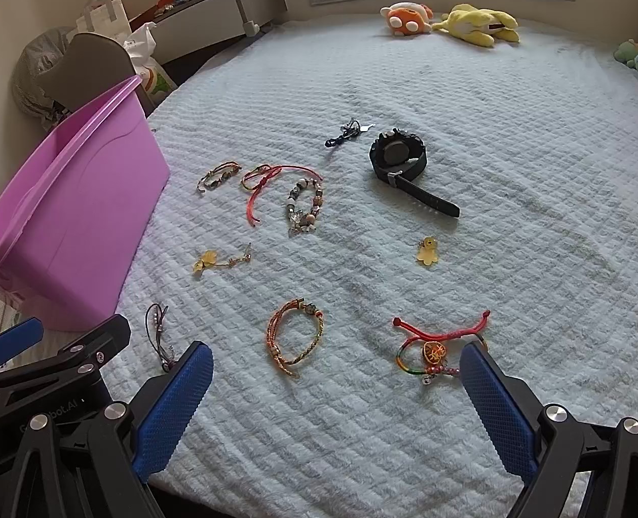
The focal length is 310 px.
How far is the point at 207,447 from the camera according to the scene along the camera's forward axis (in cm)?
21.8

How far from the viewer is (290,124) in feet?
1.586

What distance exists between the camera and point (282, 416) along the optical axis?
0.732 feet

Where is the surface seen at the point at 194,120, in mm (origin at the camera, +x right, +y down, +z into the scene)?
(-273, -300, 594)

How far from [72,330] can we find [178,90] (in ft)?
2.443

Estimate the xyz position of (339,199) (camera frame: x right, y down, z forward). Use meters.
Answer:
(0.022, -0.067, 0.345)

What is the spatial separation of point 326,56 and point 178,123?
1.314 feet

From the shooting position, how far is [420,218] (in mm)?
311

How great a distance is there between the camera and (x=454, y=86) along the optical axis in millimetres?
479

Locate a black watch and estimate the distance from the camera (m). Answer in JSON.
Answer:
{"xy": [400, 161], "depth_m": 0.365}

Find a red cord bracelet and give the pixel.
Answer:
(261,179)

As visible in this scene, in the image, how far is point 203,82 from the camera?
75.2cm

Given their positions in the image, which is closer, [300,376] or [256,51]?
[300,376]

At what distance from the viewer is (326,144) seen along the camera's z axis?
0.397 meters

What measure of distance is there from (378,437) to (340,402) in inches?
1.59

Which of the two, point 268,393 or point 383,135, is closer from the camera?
point 268,393

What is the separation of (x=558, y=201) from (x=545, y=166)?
0.234 ft

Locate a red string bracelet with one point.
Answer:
[430,346]

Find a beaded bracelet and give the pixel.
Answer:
(304, 204)

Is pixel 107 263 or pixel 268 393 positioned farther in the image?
pixel 107 263

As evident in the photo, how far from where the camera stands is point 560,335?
0.671 feet

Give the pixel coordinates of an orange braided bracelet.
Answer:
(295, 336)
